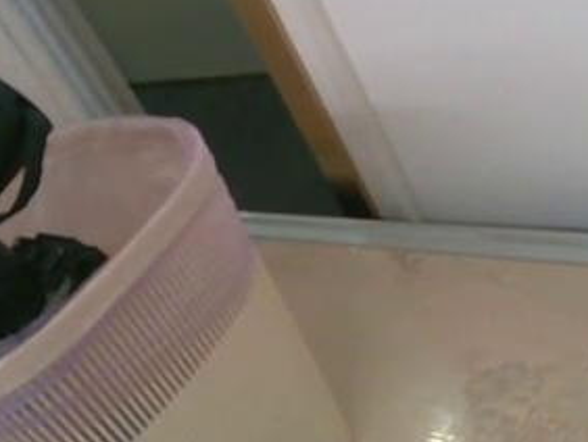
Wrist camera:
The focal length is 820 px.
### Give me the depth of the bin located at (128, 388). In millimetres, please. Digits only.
501

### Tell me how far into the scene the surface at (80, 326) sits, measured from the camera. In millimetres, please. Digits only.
466

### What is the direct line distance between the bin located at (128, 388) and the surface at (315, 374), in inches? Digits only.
7.7

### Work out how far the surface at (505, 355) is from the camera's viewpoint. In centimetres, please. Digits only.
69.3

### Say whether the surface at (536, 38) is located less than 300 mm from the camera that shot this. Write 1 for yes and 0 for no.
0

